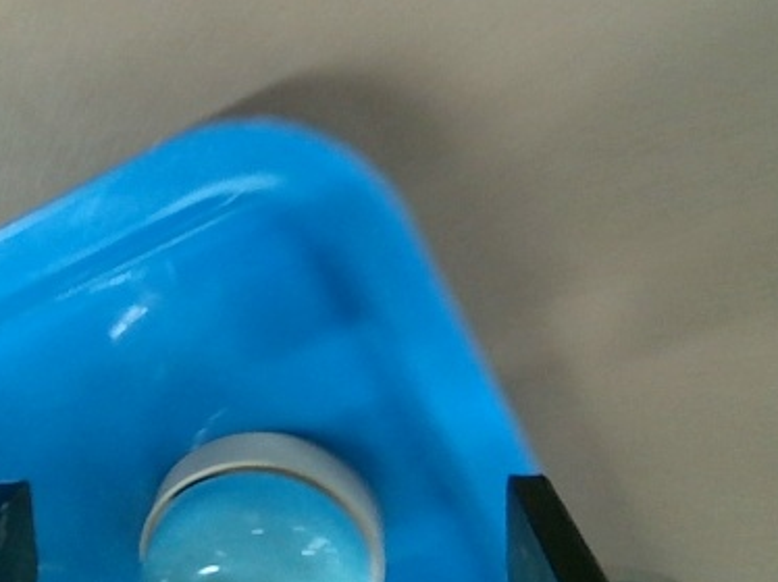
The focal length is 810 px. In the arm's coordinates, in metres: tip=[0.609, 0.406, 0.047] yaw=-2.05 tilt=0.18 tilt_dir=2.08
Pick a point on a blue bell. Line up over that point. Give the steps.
Blue bell: at (261, 551)
Spot straight below the gripper: (297, 381)
Offset right in the picture ~ -0.005 m
Offset up in the picture ~ -0.026 m
Picture right, in the arm's axes = (cos(yaw), sin(yaw)) = (cos(-2.05), sin(-2.05)) = (-0.461, -0.887)
Picture up, in the arm's axes = (-sin(yaw), cos(yaw)) = (0.887, -0.461)
Move = offset right * picture right + offset up * picture up = -0.005 * (-0.461, -0.887) + (-0.026) * (0.887, -0.461) = (-0.021, 0.016) m
Target = tip + move = (0.609, 0.406) + (-0.021, 0.016) = (0.588, 0.422) m
Length of the move = sqrt((-0.021)**2 + 0.016**2) = 0.026 m
Lined up before the move (within 0.02 m)? 0.026 >= 0.02, so no
